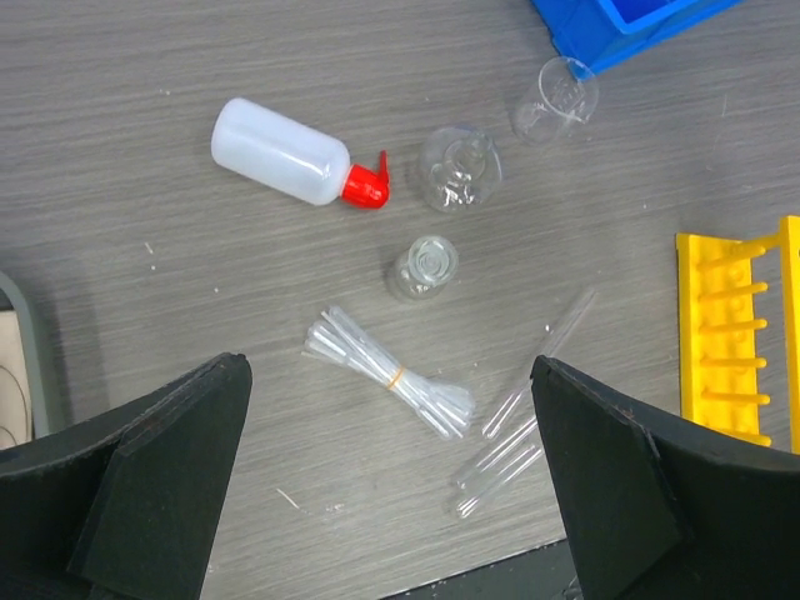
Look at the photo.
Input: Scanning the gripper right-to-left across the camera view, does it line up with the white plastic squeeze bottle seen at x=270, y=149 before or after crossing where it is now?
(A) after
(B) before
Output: A
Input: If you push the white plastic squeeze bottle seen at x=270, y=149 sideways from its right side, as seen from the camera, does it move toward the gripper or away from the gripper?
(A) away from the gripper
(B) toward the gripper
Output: A
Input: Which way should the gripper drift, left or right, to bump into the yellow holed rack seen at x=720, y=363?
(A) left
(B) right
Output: B
